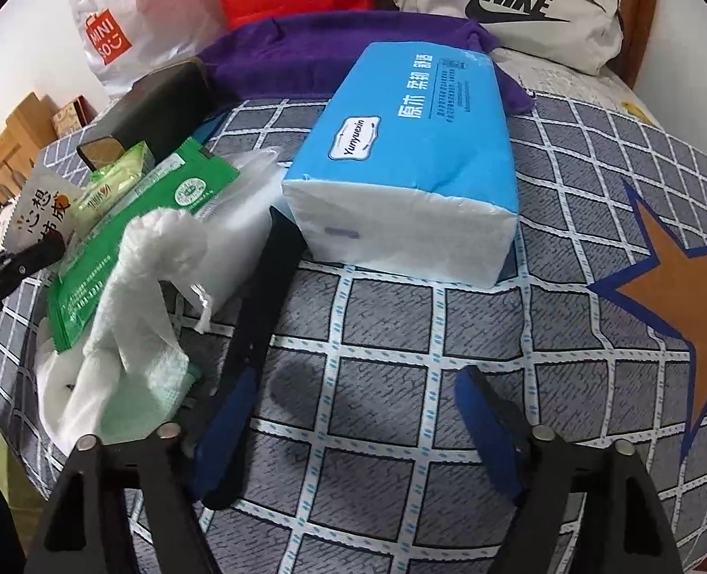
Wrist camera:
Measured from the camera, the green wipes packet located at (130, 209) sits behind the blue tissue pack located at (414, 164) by 2.4 cm.
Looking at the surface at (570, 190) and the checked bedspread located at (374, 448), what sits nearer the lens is the checked bedspread located at (374, 448).
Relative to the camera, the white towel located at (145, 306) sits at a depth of 10.7 cm.
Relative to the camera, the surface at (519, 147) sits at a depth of 17.9 cm.
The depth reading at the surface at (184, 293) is 11.7 cm.
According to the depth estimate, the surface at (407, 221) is 11.0 cm from the camera.
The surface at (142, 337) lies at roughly 11.3 cm from the camera.
